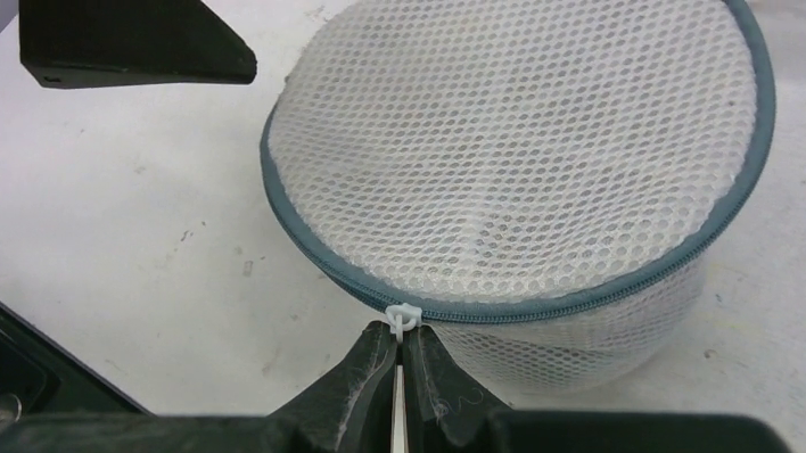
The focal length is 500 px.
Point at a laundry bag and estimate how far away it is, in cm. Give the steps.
Pixel: (513, 145)
Opposite edges: (268, 196), (747, 196)
Apparent size = 747 - 268 = 479 px
Physical size: about 14.2 cm
Distance = focal length * physical size / apparent size = 500 * 14.2 / 479 = 14.8 cm
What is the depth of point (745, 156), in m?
0.133
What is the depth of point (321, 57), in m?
0.188
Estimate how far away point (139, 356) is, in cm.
32.6
